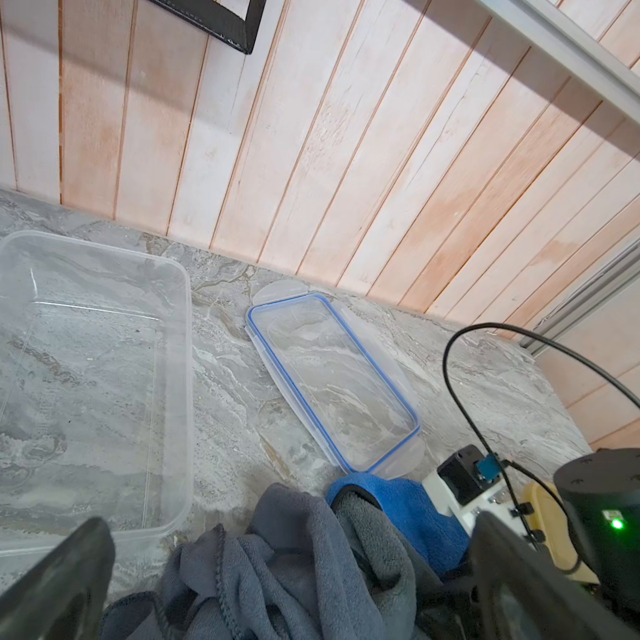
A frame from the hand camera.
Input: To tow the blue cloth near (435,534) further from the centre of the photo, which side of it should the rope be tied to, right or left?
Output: right
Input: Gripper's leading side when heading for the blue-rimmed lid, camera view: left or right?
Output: right
